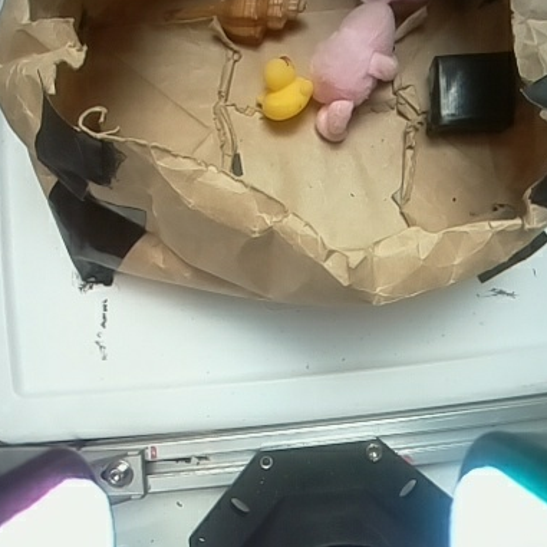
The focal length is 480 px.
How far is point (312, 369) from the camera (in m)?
0.277
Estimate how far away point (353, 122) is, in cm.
28.9
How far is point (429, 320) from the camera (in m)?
0.277
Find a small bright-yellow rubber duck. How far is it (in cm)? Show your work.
Pixel: (287, 95)
Endpoints: (265, 74), (299, 111)
Size in the image = √((299 − 265)² + (111 − 74)²) = 50 px
Real size ≈ 2.9 cm
Depth = focal length × real size / size in the image = 480 × 2.9 / 50 = 27.8 cm
